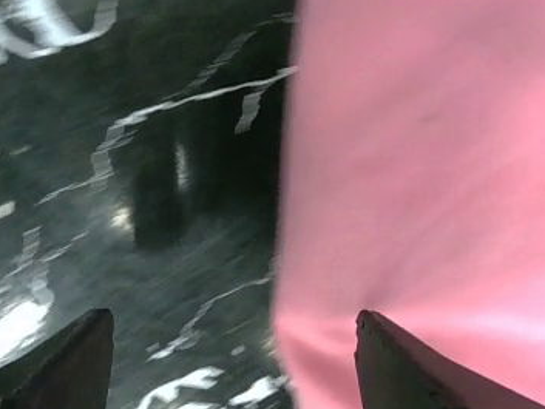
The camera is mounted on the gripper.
Any idea how far the spot at (252, 28) is from the spot at (8, 150)? -> A string stretched from the spot at (252, 28) to the spot at (8, 150) would measure 70 millimeters.
Distance of the spot at (499, 398) relative to the spot at (348, 398)? -> The distance from the spot at (348, 398) to the spot at (499, 398) is 88 millimeters.
I'm wondering how far the spot at (496, 247) is from the spot at (93, 199). -> The straight-line distance between the spot at (93, 199) and the spot at (496, 247) is 105 millimeters.
Which of the spot at (8, 150) or the spot at (499, 398) is the shorter distance from the camera? -> Of the two, the spot at (8, 150) and the spot at (499, 398), the one nearest the camera is the spot at (499, 398).
